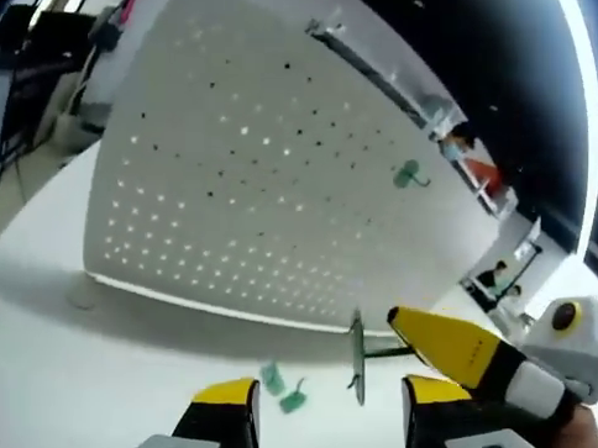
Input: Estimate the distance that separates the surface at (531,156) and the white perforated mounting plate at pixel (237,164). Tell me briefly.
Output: 405.4 centimeters or so.
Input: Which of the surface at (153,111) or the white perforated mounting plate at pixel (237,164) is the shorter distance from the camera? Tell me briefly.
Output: The surface at (153,111), by the look of it.
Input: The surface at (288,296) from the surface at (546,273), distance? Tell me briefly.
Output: Roughly 569.6 centimeters in a straight line.
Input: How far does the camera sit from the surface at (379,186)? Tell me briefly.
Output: I'd estimate 32.8 centimeters.
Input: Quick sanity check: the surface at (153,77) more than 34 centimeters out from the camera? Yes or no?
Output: no
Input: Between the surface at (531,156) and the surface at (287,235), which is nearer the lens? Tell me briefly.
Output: The surface at (287,235), it seems.
